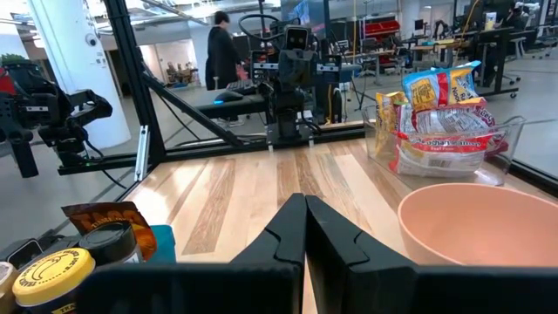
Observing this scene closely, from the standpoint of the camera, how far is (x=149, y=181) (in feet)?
2.157

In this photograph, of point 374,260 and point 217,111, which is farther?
point 217,111

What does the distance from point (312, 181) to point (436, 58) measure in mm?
5751

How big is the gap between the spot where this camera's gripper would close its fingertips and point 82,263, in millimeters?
207

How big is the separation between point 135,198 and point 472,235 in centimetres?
57.7

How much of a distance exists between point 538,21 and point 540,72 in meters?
0.921

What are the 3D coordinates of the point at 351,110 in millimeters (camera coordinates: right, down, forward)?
(1151, -773, 4513)

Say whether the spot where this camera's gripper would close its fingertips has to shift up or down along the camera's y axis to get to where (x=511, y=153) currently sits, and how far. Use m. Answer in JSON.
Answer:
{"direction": "up", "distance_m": 0.028}

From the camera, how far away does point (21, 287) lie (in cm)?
20.1

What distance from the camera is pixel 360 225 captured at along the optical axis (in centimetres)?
40.4

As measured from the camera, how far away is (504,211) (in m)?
0.305

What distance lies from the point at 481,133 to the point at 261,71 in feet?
1.303

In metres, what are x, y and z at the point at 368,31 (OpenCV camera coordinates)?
(1.609, -2.301, 5.109)

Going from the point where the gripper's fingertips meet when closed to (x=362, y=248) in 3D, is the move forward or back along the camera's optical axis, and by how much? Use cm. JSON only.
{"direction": "back", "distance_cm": 4.4}

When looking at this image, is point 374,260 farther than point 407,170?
No

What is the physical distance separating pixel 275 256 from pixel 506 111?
15.550 ft

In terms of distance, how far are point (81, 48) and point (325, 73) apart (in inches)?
160.28

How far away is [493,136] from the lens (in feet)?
1.397

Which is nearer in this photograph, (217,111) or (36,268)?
(36,268)

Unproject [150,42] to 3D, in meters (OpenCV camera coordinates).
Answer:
(-2.203, -1.989, 4.804)

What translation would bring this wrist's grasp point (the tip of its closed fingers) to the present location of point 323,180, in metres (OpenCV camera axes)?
(0.075, 0.023, 0.449)

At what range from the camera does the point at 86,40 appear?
352.2 centimetres

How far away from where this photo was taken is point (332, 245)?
6.7 cm

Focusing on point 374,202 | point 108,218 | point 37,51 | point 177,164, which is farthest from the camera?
point 37,51

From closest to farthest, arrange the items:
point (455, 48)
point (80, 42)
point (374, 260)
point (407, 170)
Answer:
point (374, 260) → point (407, 170) → point (80, 42) → point (455, 48)

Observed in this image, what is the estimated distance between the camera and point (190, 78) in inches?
197.84

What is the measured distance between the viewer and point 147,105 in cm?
72.2
